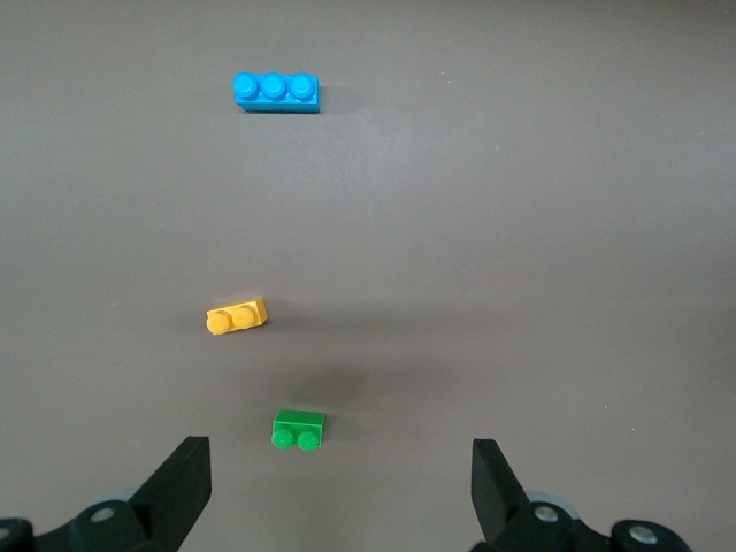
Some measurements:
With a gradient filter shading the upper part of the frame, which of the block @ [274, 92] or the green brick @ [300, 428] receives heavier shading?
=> the block
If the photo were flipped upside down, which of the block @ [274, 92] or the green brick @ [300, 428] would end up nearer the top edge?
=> the green brick
